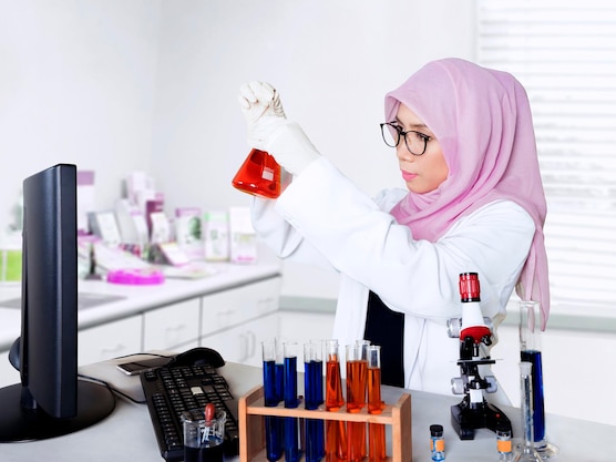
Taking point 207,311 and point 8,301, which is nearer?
point 8,301

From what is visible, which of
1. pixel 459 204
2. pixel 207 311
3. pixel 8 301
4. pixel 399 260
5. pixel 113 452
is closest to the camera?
pixel 113 452

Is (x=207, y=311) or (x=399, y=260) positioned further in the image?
(x=207, y=311)

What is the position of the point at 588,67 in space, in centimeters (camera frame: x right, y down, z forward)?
(113, -66, 299)

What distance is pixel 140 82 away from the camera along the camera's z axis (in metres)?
3.44

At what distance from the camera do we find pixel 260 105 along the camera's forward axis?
4.85 ft

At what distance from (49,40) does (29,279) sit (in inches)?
77.1

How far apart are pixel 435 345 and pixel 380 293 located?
236mm

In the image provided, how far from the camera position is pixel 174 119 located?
3.52 meters

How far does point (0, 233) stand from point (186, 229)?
0.89 meters

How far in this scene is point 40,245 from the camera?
3.53 feet

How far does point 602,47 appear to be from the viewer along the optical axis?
2.97 meters

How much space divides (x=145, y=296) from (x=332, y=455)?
156 cm

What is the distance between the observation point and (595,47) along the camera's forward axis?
9.78 ft

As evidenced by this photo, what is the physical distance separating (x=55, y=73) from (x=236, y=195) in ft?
3.11

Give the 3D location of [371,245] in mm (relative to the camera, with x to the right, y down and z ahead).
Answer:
(111, 25, 1301)

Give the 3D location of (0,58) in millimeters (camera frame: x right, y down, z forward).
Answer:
(-1069, -601, 2621)

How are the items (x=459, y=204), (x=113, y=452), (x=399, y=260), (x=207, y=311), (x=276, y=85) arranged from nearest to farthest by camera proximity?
1. (x=113, y=452)
2. (x=399, y=260)
3. (x=459, y=204)
4. (x=207, y=311)
5. (x=276, y=85)

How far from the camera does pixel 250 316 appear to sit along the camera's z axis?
3096 mm

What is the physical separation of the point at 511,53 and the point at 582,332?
3.85ft

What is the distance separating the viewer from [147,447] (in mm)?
1094

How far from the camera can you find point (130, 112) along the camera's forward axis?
11.1ft
